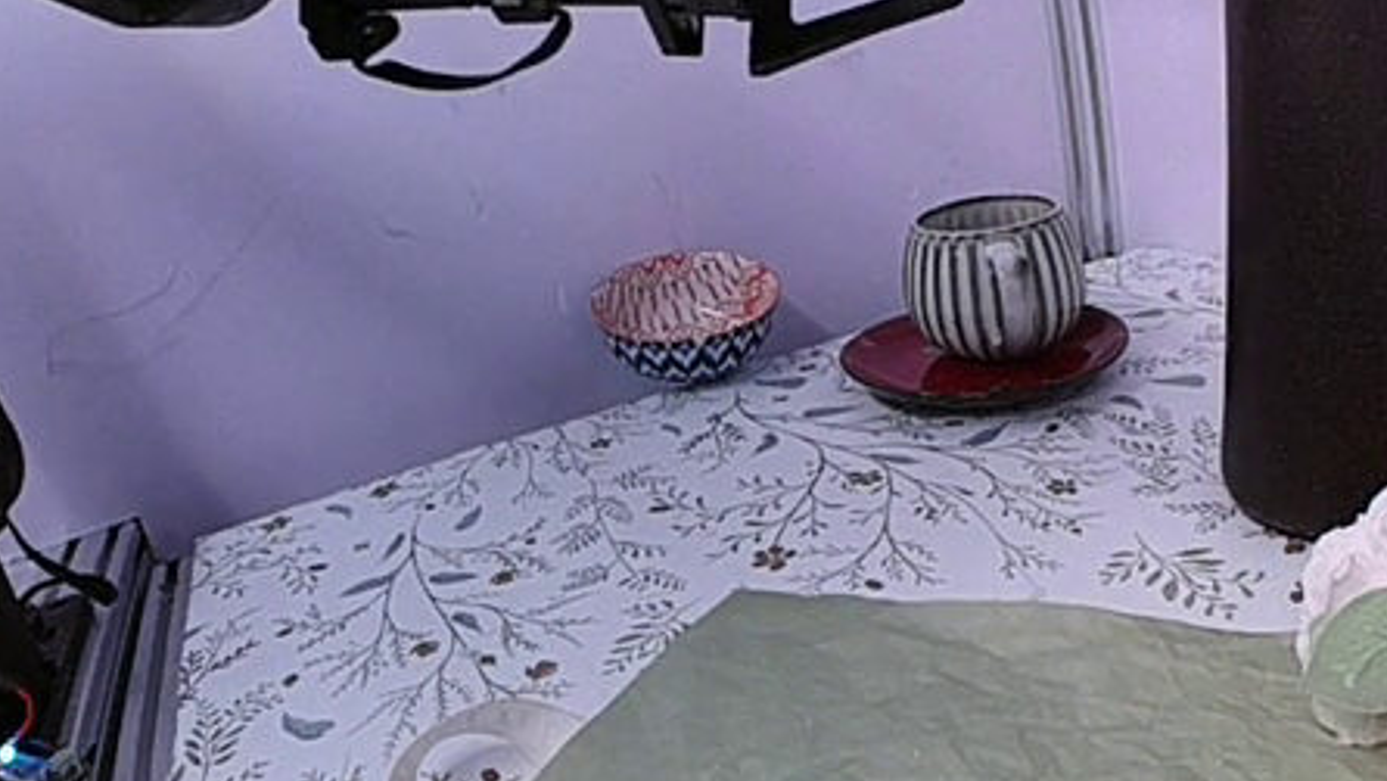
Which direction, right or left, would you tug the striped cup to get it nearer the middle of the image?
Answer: left
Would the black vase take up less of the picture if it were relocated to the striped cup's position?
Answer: yes
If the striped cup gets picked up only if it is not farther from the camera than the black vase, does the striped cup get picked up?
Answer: no
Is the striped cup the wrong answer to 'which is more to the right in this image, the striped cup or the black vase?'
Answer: yes
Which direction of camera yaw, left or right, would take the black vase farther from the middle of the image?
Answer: left
